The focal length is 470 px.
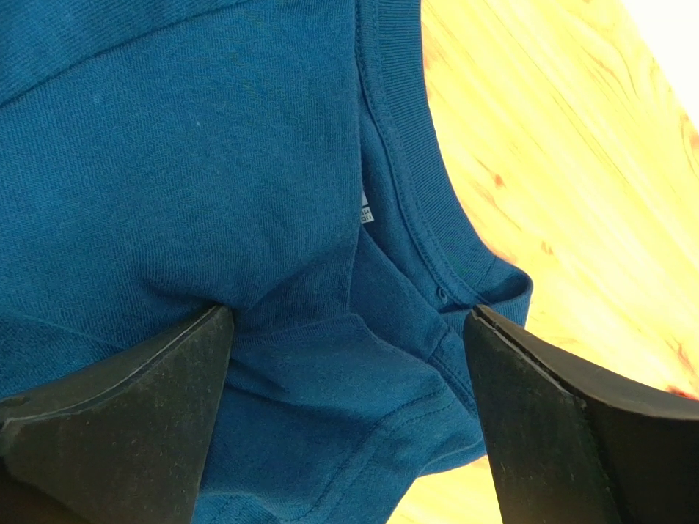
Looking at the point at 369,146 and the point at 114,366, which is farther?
the point at 369,146

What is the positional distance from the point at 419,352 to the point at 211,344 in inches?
3.37

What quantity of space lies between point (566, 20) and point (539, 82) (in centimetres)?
2.8

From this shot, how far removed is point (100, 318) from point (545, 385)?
0.115 m

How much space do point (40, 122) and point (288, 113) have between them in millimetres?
65

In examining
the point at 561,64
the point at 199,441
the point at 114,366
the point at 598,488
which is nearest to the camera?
the point at 598,488

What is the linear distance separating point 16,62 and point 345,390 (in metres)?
0.134

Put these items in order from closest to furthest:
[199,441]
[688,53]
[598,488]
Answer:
1. [598,488]
2. [199,441]
3. [688,53]

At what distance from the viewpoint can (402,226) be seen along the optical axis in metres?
0.173

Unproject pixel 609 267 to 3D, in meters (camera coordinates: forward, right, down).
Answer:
(0.236, 0.130, 0.003)

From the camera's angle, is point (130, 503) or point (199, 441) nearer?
point (130, 503)

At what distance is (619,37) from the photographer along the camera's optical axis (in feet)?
0.673

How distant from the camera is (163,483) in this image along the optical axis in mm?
98

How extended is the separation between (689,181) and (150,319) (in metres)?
0.271

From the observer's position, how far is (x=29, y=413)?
0.067 meters

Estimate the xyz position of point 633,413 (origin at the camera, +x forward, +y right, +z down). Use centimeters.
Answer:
(6.3, 3.8, 2.0)

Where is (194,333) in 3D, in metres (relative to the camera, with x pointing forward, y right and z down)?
(0.118, -0.039, 0.018)

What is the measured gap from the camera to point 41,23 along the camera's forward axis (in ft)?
0.363

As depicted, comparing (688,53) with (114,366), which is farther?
(688,53)

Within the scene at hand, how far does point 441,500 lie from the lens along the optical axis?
0.729ft

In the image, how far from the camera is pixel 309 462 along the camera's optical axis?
17.0 cm

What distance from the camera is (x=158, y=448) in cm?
9.5

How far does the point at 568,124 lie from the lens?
203 millimetres
